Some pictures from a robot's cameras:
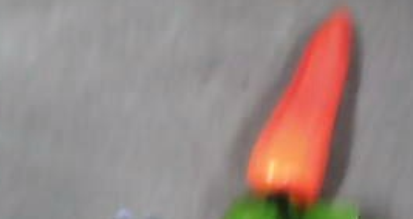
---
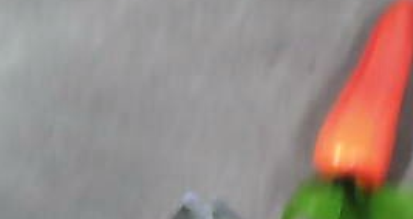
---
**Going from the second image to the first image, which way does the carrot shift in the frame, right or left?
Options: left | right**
left

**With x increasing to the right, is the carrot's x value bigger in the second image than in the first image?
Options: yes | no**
yes

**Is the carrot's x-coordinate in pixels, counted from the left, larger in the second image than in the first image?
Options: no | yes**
yes

